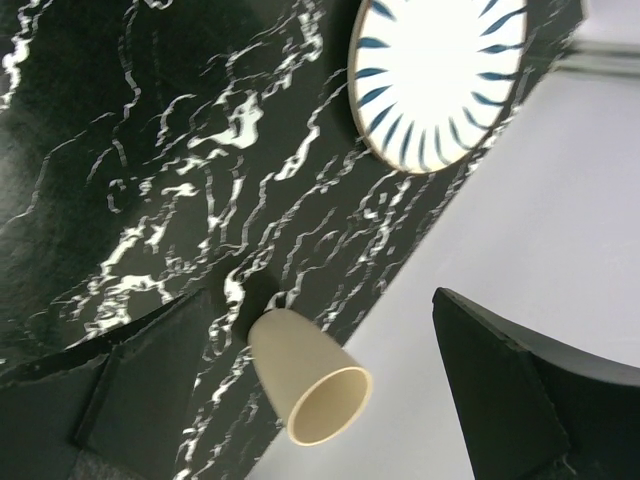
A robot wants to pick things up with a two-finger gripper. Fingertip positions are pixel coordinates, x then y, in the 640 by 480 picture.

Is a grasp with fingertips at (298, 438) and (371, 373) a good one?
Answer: No

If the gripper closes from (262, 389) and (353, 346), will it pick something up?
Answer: Yes

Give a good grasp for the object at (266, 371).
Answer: [[270, 419], [353, 348]]

